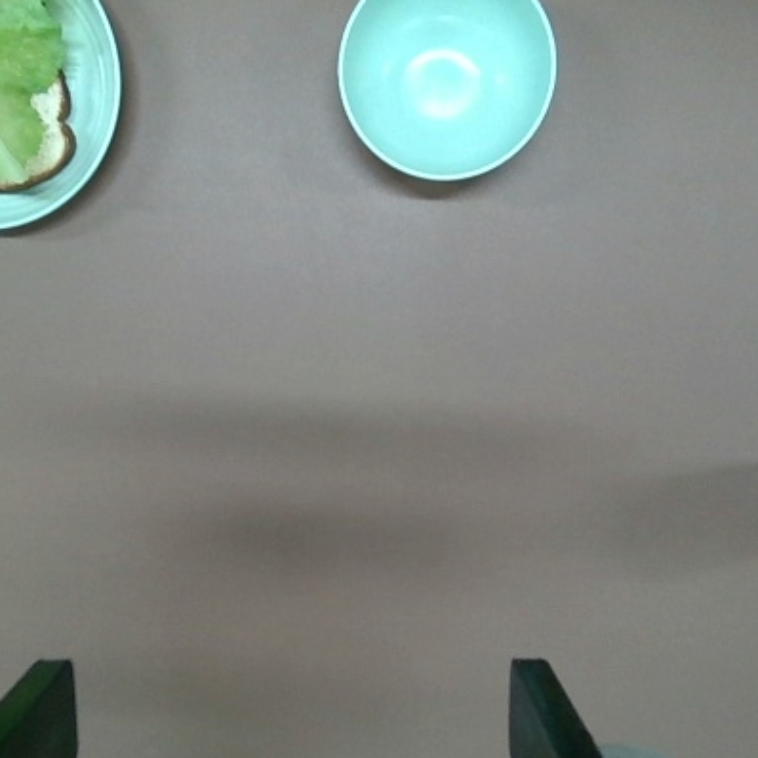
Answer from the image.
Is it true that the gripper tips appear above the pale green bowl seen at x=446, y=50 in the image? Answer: no
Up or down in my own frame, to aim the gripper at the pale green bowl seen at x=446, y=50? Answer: up
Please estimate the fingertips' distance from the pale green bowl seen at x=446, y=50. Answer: 44.6 centimeters
